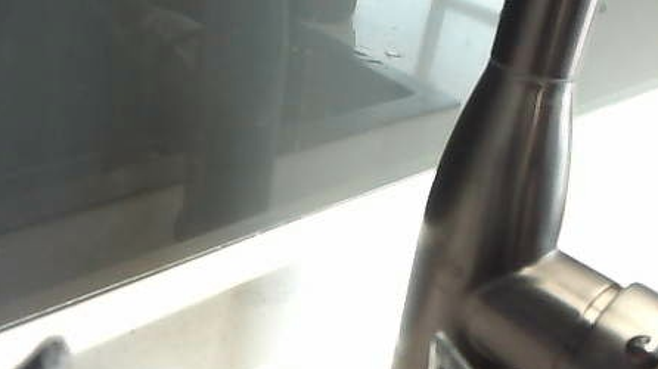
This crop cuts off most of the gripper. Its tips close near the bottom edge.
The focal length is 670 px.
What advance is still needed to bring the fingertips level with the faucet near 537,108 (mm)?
Roughly 92 mm ahead of the tips.
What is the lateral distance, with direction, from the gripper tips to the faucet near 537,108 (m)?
0.069 m right, roughly.
